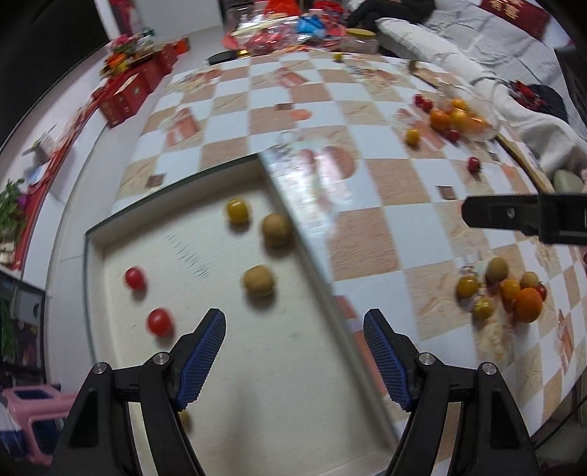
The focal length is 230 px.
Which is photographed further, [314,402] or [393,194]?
[393,194]

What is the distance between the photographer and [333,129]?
272 millimetres

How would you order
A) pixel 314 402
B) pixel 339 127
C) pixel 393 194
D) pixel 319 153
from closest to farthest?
pixel 314 402 < pixel 393 194 < pixel 319 153 < pixel 339 127

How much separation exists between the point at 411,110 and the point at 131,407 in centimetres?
52.5

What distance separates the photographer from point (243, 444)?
12.4 centimetres

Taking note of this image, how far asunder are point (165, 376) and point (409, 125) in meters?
0.371

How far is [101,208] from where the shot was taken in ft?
3.135

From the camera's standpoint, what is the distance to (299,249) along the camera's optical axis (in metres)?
0.196

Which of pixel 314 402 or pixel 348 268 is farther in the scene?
pixel 348 268

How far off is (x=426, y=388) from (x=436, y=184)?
0.245 meters

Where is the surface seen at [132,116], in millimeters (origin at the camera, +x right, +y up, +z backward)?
(-1304, 1017, -1367)

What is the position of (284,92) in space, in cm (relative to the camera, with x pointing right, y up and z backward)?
(-1.5, 23.7, -32.3)

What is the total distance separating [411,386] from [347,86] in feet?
1.355

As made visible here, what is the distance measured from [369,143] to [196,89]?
340 millimetres

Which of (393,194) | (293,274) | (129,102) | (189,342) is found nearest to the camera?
(189,342)

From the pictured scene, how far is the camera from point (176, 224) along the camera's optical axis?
0.211 m

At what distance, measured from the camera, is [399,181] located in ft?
0.763

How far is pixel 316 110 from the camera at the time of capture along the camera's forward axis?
0.293 meters

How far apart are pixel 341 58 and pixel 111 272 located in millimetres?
547

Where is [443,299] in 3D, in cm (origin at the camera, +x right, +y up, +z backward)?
(13.8, -5.4, -17.5)

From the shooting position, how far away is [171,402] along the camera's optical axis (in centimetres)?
5.2

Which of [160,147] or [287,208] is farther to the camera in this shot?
[160,147]

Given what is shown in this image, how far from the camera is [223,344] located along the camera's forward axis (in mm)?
162
